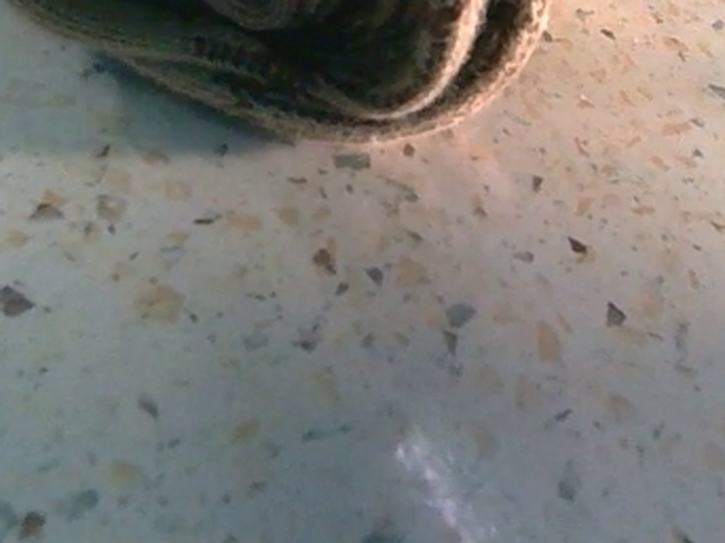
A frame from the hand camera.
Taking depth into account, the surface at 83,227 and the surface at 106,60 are 21 millimetres apart.
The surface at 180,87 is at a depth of 83 millimetres.
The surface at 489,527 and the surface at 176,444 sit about 26 millimetres from each other.
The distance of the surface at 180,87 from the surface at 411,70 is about 25 millimetres.
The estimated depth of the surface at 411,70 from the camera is 73 millimetres.
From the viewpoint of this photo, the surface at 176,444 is 66 millimetres away.
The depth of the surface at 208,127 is 84 millimetres.
